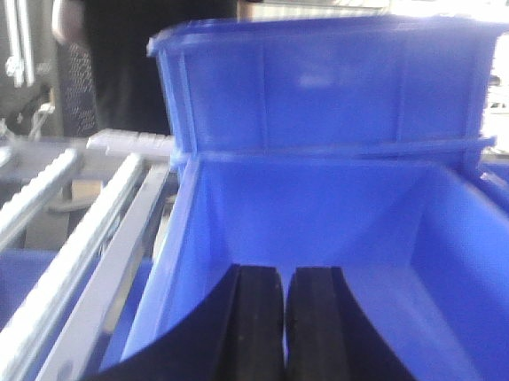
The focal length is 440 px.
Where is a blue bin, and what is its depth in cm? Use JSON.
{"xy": [340, 81], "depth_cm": 57.3}
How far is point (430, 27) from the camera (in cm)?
55.2
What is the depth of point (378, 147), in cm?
60.1
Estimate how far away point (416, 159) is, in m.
0.616
